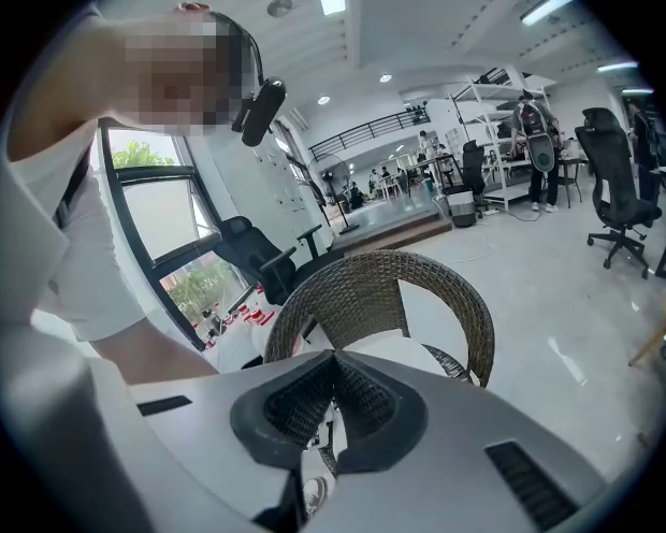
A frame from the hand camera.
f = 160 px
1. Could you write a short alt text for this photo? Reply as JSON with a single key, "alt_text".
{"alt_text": "Fisheye view over a grey gripper of a bright, open workspace with a wicker chair, office chairs and several people."}
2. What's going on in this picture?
A wide-angle camera looks past a grey gripper at a wicker chair in a bright, open workspace, with a person in white leaning in on the left and other people farther back.
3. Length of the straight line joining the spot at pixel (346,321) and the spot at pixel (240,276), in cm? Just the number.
165.4
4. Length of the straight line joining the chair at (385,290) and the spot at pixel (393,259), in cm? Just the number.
9.6
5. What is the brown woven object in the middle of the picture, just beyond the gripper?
a wicker chair
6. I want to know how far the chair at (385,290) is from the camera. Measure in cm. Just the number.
45.6
